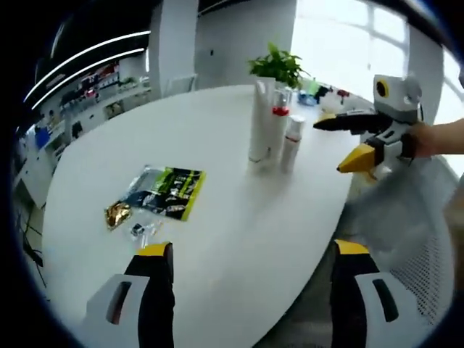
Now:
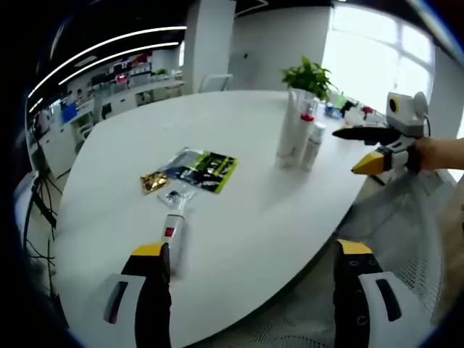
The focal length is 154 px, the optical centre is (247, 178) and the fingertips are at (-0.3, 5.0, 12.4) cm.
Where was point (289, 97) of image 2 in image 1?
[254, 89]
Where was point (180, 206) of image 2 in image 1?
[144, 245]
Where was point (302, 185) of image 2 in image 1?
[284, 191]
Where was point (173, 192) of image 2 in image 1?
[137, 226]
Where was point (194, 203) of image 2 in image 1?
[161, 236]
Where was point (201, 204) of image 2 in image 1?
[169, 235]
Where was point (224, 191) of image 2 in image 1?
[192, 216]
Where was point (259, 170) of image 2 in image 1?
[232, 180]
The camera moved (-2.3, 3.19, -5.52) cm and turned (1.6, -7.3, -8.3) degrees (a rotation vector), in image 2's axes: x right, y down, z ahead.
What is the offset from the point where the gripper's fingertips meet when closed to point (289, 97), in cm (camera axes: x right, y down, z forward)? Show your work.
Match in image 1: (254, 89)
Lens distortion: too large to triangulate
Depth ~ 25.7 cm
Right of the camera ~ 8.1 cm
Down from the camera ~ -15.5 cm
Offset = (right, down, depth) - fingertips = (8.1, -15.5, 25.7) - (-0.3, 5.0, 12.4) = (8.4, -20.5, 13.3) cm
Would closing now pinch that exact spot? no
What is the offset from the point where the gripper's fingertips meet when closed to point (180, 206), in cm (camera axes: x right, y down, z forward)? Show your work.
Match in image 1: (144, 245)
Lens distortion: too large to triangulate
Depth ~ 23.3 cm
Right of the camera ~ -11.0 cm
Down from the camera ~ 4.6 cm
Offset = (right, down, depth) - fingertips = (-11.0, 4.6, 23.3) - (-0.3, 5.0, 12.4) = (-10.7, -0.4, 10.9) cm
Would closing now pinch that exact spot? no
